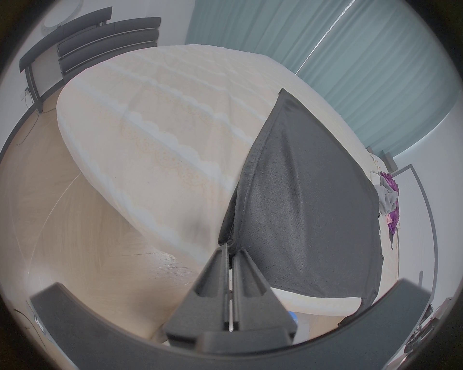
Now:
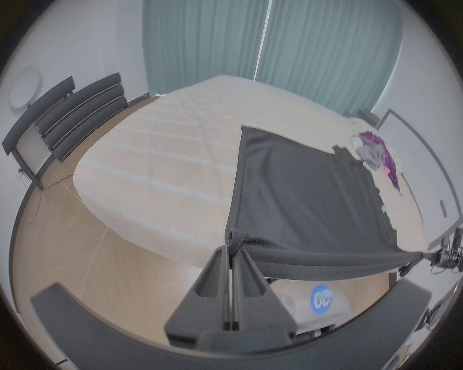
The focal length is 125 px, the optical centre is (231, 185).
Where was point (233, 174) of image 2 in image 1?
[251, 147]
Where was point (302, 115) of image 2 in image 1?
[336, 126]
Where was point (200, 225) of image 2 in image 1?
[171, 205]
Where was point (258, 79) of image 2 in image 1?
[300, 76]
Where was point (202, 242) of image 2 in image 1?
[166, 235]
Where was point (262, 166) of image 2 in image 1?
[291, 154]
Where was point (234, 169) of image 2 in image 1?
[255, 142]
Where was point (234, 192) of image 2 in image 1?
[245, 172]
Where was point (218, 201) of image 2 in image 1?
[217, 176]
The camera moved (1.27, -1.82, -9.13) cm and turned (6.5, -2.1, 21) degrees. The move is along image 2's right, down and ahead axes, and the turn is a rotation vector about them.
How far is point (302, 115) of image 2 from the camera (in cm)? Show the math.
In image 1: (336, 126)
Lens distortion: too large to triangulate
Estimated depth ≈ 57.9 cm
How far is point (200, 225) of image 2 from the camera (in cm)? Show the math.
In image 1: (171, 205)
Lens distortion: small
With the camera's turn undone = (171, 205) rotated by (-6.5, 2.1, -21) degrees = (188, 239)
Shift in y = 239 - 225 = 14 px
Pixels from centre = 239 - 185 = 54 px
Depth = (focal length * move down - pixels from centre * move ahead) / shift = (125 * (-1.82) - 54 * (-9.13)) / 14 = (-227.5 - (-493.02)) / 14 = 265.52 / 14 = 19.0 cm
